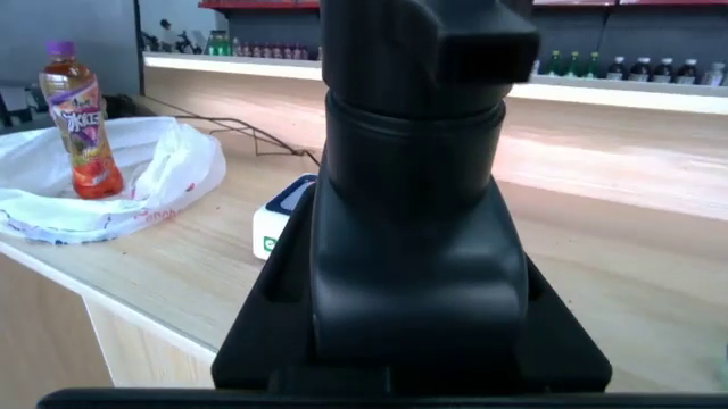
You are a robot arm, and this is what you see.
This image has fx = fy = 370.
The point at 299,27 sits 228.5 cm from the camera.
Comparing the point at 239,46 and the point at 607,153, the more distant object is the point at 239,46.
The point at 362,107 and the point at 692,308 differ in depth, and the closer of them is the point at 362,107.
The camera sees the point at 411,193 at a depth of 6.9 cm.
The depth of the point at 132,233 is 47.7 cm.
